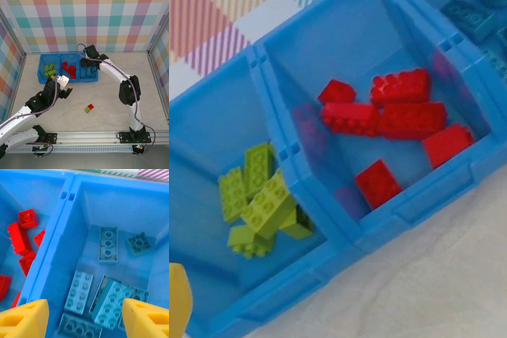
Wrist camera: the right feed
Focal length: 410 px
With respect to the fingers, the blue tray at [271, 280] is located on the left.
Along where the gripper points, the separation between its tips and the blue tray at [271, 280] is 17.5 cm.
